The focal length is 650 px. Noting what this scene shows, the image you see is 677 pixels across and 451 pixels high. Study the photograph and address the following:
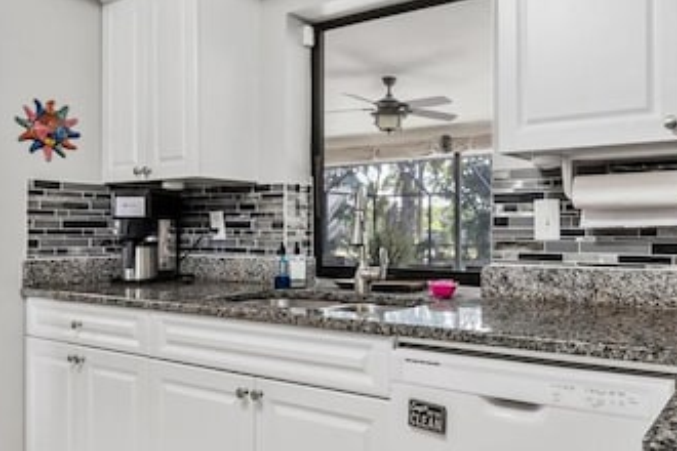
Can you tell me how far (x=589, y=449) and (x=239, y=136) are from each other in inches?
76.3

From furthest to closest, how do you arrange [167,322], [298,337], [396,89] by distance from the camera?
[396,89] → [167,322] → [298,337]

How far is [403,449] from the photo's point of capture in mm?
1535

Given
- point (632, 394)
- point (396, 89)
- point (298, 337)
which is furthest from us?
point (396, 89)

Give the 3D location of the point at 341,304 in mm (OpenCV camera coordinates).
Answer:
(18, 274, 2253)

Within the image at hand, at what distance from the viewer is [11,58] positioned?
271 centimetres

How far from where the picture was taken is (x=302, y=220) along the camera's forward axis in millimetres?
2808

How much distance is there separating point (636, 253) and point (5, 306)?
2309mm

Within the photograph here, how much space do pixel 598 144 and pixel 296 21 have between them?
163 cm

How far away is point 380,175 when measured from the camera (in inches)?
104

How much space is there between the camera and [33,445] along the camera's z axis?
8.66ft

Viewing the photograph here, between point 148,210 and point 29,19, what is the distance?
883mm

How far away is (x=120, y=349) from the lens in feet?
7.55

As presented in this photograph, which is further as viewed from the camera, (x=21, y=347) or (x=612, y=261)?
(x=21, y=347)

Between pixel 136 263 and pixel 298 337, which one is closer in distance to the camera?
pixel 298 337

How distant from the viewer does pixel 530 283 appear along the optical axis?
1.99 meters

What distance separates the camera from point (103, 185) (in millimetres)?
3050

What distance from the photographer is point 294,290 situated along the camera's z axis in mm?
2638

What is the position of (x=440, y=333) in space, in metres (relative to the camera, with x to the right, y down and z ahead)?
(0.24, 0.25, 1.47)

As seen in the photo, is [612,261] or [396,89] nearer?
[612,261]

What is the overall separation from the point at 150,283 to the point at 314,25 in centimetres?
131

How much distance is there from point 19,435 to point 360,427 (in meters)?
1.67

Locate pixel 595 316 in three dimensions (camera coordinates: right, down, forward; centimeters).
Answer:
(66, 23, 160)
